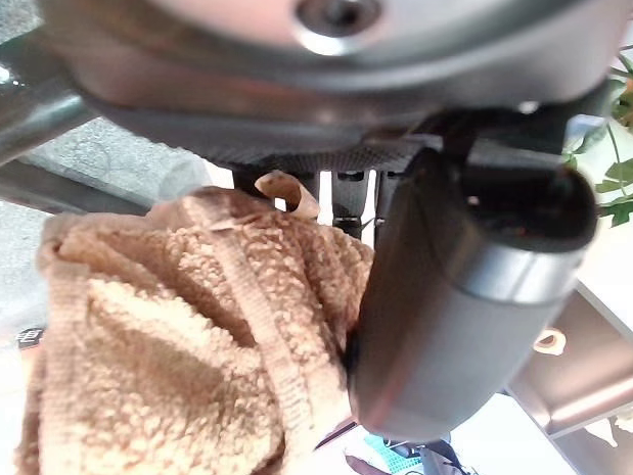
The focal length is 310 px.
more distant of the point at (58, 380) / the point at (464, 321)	the point at (58, 380)
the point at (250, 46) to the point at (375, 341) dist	0.065 m
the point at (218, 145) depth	0.066 m
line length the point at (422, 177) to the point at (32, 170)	0.715 m
